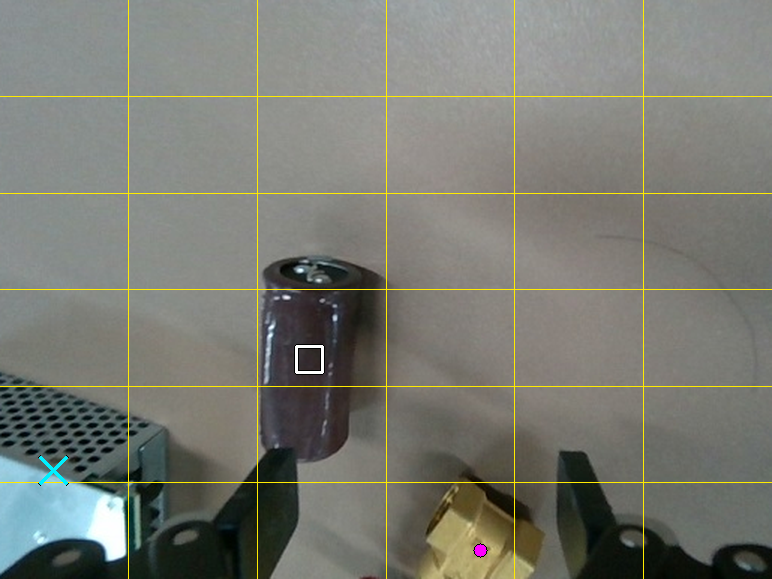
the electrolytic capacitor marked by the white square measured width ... 2.8 cm
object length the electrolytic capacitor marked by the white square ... 6.7 cm
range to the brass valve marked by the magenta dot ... 18.5 cm
